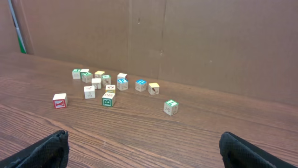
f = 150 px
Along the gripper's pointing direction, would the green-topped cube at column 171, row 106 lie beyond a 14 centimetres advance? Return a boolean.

true

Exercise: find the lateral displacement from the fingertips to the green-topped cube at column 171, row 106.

It comes to 6.2 centimetres right.

